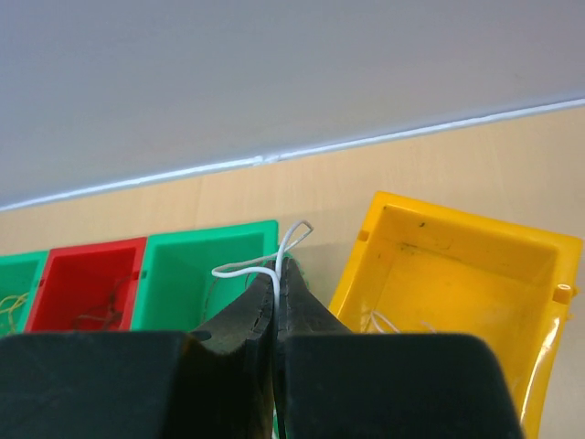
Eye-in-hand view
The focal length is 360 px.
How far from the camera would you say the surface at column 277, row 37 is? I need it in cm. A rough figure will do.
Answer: Approximately 27 cm
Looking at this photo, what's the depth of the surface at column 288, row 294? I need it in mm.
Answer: Approximately 104 mm
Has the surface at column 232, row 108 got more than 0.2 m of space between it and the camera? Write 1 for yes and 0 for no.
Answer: 1
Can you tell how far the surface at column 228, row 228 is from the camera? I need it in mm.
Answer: Approximately 278 mm
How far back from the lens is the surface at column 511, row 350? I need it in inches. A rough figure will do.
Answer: Approximately 9 in
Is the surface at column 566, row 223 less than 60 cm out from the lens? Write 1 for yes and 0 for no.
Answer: 1
